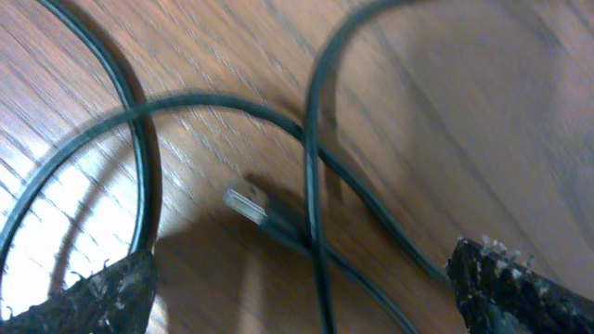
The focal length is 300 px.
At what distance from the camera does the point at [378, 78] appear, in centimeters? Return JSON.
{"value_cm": 10.9}
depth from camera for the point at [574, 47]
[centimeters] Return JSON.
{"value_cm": 12.2}
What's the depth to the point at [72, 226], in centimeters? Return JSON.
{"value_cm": 9.6}
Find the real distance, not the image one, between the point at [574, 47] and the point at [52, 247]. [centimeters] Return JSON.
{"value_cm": 20.7}
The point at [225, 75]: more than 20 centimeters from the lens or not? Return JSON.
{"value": false}
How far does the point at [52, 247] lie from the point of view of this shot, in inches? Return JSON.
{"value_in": 3.7}
